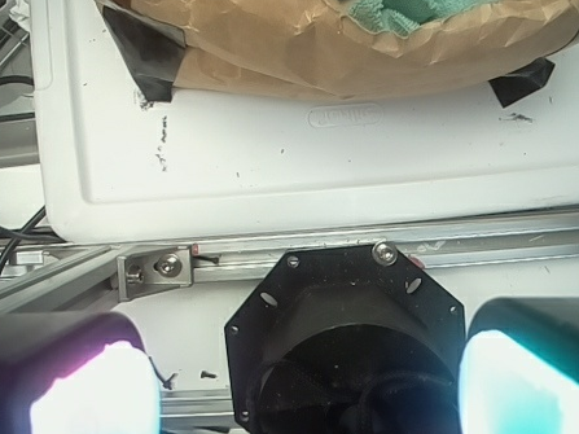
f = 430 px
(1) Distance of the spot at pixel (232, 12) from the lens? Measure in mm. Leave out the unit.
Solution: 158
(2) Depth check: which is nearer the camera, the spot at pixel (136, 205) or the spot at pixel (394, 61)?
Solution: spot at pixel (394, 61)
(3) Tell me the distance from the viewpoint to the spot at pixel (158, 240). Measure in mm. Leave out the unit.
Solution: 296
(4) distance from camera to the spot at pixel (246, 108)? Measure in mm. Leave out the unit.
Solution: 287
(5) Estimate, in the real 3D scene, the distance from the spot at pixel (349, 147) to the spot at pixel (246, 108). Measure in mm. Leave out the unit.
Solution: 74
